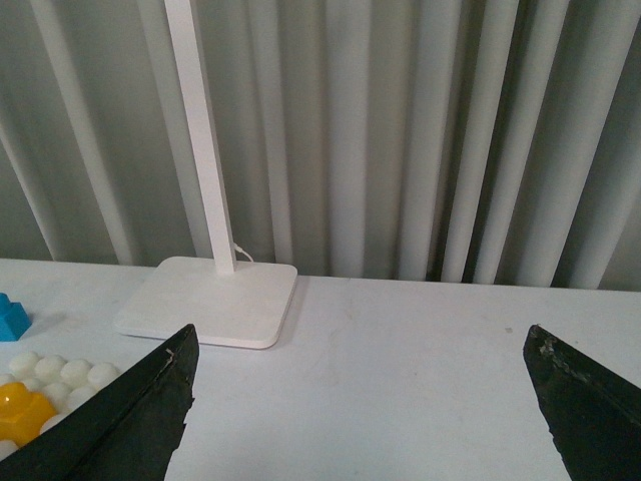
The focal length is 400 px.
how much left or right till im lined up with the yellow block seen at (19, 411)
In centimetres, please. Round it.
Lining my fingers up with the yellow block seen at (19, 411) takes a sideways move of 26 cm to the left.
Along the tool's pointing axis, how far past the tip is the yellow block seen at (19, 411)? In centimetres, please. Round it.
Along where the gripper points, the separation between its tips and the yellow block seen at (19, 411) is 14 cm.
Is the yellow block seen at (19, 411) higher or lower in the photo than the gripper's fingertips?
The yellow block seen at (19, 411) is lower in the photo.
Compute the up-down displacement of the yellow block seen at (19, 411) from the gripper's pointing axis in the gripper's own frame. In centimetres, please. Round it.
Relative to where the jaws point in the wrist view, the yellow block seen at (19, 411) is 21 cm down.
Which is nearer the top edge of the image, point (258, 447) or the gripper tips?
The gripper tips are nearer the top of the image than point (258, 447).
